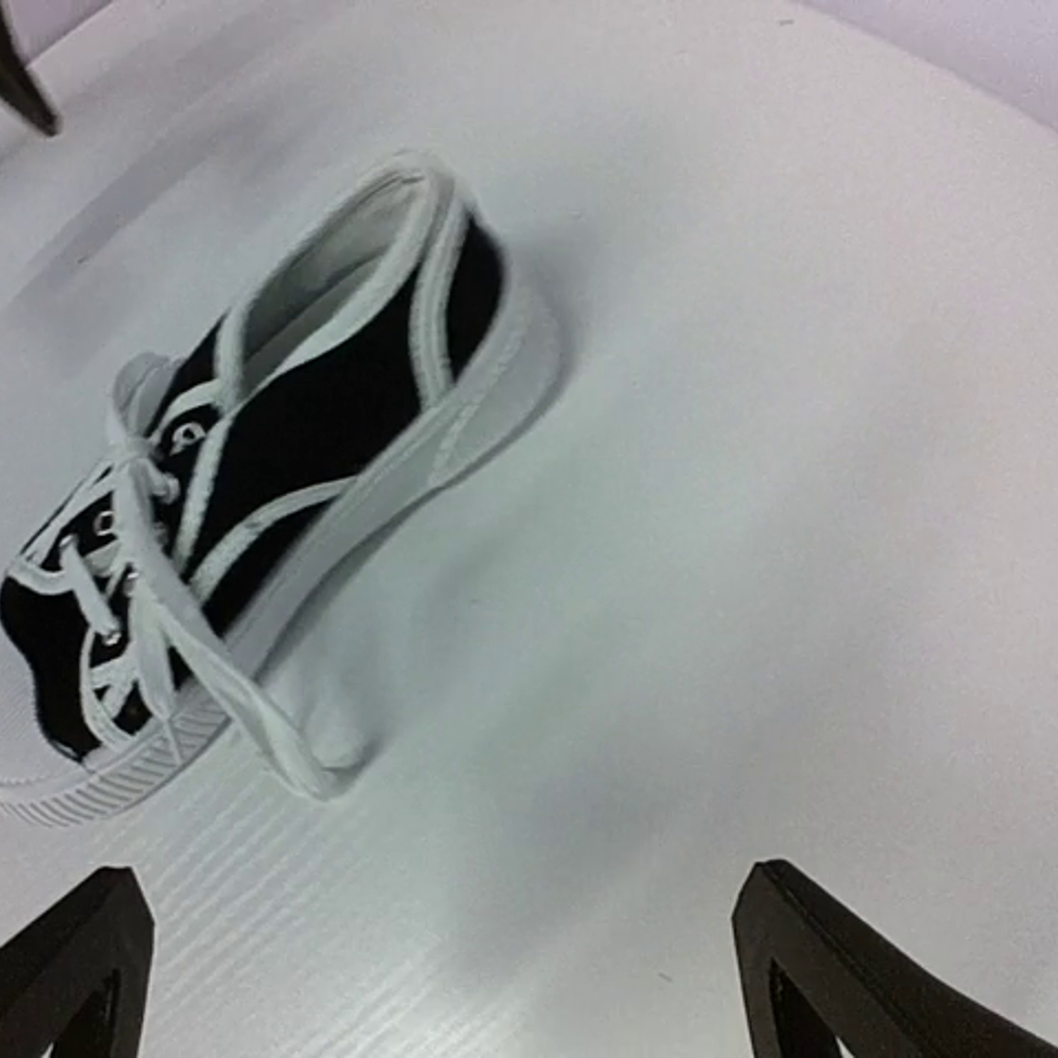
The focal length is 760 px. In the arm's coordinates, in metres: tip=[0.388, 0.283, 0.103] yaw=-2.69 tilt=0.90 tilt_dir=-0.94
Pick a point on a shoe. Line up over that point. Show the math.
Shoe: pixel (307, 419)
Where the gripper would land: (534, 880)
Gap right in the picture ≈ -0.042 m
Gap up in the picture ≈ 0.112 m
Picture right, in the arm's axes = (cos(yaw), sin(yaw)) = (cos(-2.69), sin(-2.69)) = (-0.900, -0.436)
Picture up, in the arm's axes = (-sin(yaw), cos(yaw)) = (0.436, -0.900)
Move = gap right * picture right + gap up * picture up = -0.042 * (-0.900, -0.436) + 0.112 * (0.436, -0.900) = (0.087, -0.082) m
New position = tip + move = (0.388, 0.283) + (0.087, -0.082) = (0.475, 0.201) m
Distance to move = sqrt(0.087^2 + (-0.082)^2) = 0.120 m
Lined up before the move (within 0.02 m)? 0.120 >= 0.02, so no
